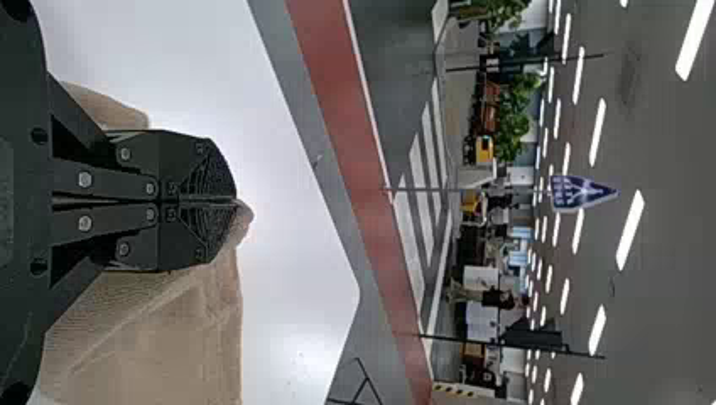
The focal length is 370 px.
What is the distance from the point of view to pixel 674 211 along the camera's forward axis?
3472 mm

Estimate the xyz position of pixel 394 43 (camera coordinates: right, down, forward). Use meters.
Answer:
(0.406, -1.773, 4.086)

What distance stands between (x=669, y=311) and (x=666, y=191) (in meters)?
1.18

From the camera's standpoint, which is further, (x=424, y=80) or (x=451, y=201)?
(x=451, y=201)

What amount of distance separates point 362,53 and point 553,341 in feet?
13.27

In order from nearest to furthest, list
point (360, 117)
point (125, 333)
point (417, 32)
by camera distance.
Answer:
point (125, 333), point (360, 117), point (417, 32)

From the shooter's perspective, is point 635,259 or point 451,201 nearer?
point 635,259

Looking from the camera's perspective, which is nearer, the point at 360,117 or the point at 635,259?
the point at 360,117

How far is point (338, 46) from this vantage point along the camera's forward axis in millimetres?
2700

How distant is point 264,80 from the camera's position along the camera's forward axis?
1.866 ft

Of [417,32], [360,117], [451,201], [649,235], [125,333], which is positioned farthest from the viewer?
[451,201]

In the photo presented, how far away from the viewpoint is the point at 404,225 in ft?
14.91

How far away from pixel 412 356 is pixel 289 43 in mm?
4466

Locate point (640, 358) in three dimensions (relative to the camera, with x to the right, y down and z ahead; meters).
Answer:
(3.245, 1.812, 4.154)

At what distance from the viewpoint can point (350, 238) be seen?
2970 mm

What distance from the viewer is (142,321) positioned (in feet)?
1.10

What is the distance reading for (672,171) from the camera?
11.539 feet

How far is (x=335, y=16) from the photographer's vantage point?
2.65 m

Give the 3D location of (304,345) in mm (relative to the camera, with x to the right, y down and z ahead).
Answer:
(-103, 279, 707)

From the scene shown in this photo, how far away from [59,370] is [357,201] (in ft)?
9.29

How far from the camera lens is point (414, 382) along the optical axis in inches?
207.42

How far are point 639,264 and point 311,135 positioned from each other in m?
4.23

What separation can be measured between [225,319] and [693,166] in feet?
13.70
